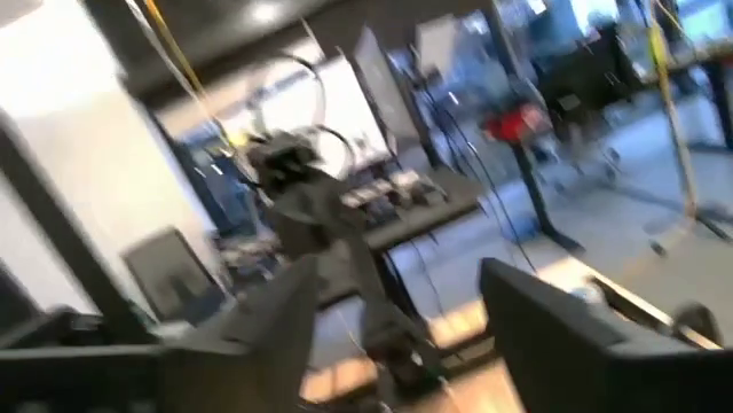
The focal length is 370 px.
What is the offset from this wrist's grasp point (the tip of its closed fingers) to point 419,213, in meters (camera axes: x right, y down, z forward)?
(0.122, 0.002, 0.967)

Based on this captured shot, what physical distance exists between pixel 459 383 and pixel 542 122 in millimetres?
2109

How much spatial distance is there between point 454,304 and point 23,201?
2.173 metres

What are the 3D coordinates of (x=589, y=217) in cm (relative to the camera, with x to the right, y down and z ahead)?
(155.0, 7.7, 265.5)

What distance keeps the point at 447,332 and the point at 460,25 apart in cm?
335.5

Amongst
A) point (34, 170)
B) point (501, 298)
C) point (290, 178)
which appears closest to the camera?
point (501, 298)

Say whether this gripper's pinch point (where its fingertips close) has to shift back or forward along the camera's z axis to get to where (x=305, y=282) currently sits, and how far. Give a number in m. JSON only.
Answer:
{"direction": "back", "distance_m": 0.023}

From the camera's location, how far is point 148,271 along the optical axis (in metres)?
2.954

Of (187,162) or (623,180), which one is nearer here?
(623,180)

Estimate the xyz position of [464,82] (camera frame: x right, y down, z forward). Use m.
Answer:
(0.852, -1.170, 3.482)

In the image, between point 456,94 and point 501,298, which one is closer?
point 501,298

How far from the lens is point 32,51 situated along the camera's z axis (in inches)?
114.20

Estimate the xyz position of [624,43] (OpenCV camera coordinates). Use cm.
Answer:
(142.8, -93.0, 209.1)

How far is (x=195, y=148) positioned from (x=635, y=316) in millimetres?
3778

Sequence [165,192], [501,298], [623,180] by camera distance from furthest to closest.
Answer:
1. [165,192]
2. [623,180]
3. [501,298]

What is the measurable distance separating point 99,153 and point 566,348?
385.3cm

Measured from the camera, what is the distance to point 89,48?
3.216 m

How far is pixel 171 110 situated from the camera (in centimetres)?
352.3

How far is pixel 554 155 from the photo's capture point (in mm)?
3492

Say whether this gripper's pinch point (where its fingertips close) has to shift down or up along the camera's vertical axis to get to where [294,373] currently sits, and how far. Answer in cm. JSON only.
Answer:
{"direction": "down", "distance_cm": 1.8}

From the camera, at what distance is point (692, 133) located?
3.070 metres

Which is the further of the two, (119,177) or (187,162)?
(187,162)

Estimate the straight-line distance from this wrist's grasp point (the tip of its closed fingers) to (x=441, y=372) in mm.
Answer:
601

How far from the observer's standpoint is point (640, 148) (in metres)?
3.342

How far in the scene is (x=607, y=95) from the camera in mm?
2101

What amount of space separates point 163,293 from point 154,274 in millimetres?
166

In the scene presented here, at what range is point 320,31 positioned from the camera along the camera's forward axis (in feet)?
11.267
